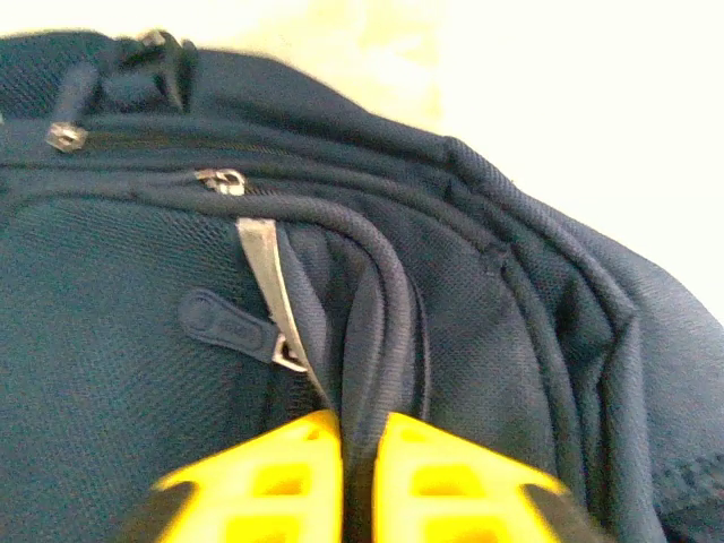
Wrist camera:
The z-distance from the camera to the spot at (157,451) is 10.8cm.
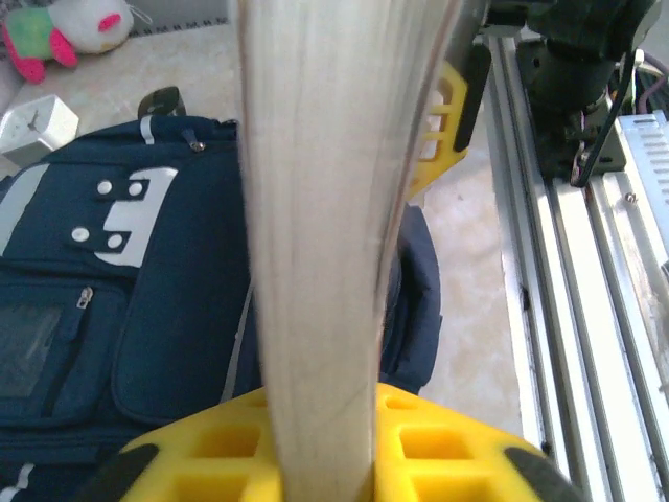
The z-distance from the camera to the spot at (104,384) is 31.1cm.
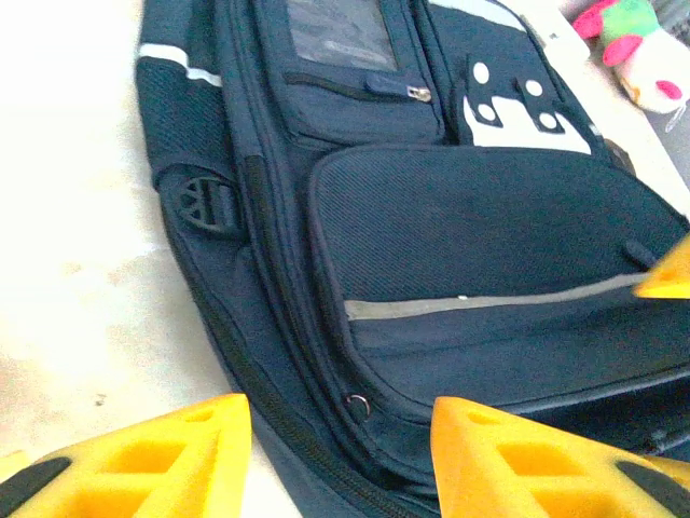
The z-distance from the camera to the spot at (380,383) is 17.6cm.
